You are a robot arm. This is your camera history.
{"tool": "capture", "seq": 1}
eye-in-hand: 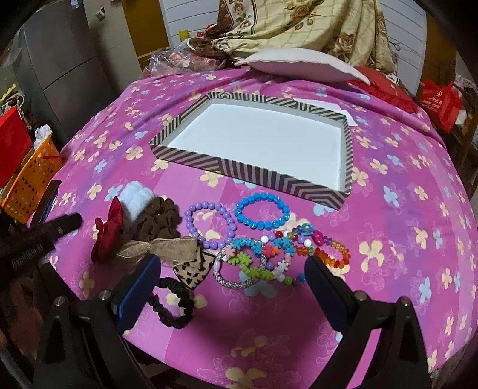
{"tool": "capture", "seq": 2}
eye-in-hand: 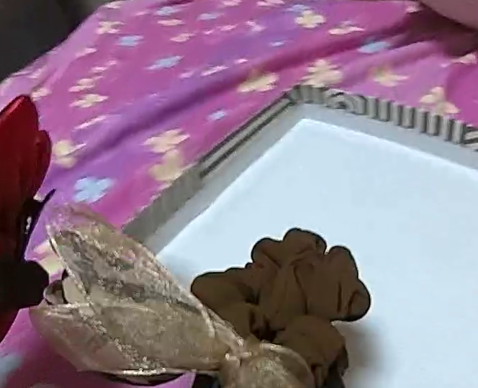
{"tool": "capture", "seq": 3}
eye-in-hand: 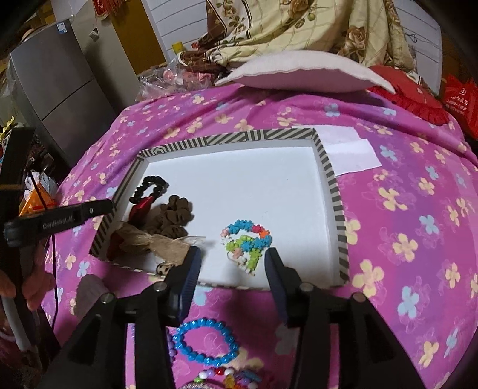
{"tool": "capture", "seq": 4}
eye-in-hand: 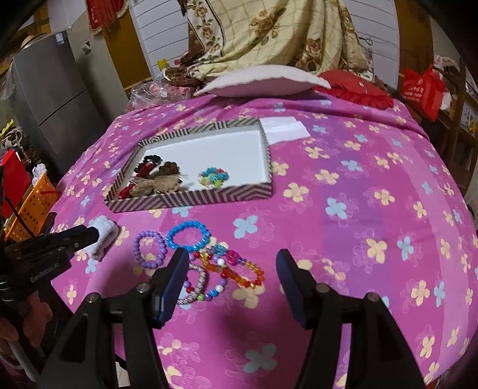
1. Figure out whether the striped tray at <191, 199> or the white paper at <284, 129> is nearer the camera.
It's the striped tray.
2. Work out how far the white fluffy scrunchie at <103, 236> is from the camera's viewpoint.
26.5cm from the camera.
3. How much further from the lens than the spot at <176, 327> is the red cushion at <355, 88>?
The red cushion at <355, 88> sits 26.2cm further back.
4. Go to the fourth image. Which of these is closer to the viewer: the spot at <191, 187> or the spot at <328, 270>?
The spot at <328, 270> is in front.
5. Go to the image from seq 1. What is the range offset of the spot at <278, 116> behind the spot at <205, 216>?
It's 11.9cm farther away.
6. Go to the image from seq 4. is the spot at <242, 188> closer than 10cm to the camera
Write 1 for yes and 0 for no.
0
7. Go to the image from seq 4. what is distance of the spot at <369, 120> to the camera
Looks like 39.7cm.
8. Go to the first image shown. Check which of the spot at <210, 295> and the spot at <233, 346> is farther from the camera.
Looks like the spot at <210, 295>.
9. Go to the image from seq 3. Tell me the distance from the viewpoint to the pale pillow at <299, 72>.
It's roughly 30.0cm from the lens.
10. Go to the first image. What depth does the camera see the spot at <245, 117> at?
Depth: 36.3cm.
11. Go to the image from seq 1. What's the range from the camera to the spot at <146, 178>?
Estimated at 29.7cm.
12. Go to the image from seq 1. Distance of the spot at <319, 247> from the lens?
Roughly 19.8cm.
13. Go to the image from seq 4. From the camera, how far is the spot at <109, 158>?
It's about 48.7cm away.
